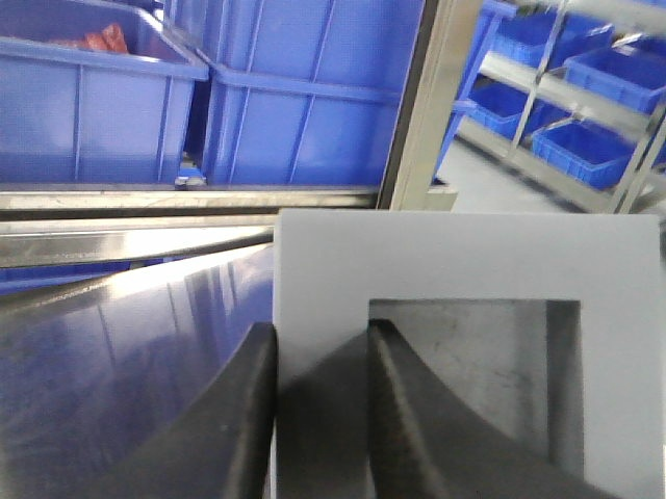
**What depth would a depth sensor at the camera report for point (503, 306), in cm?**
12.8 cm

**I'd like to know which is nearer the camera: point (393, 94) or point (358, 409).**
point (358, 409)

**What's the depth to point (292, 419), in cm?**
11.2 cm

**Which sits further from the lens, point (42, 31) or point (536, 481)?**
point (42, 31)

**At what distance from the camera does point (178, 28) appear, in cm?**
81.1 cm

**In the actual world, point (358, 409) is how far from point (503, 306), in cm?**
4.5 cm

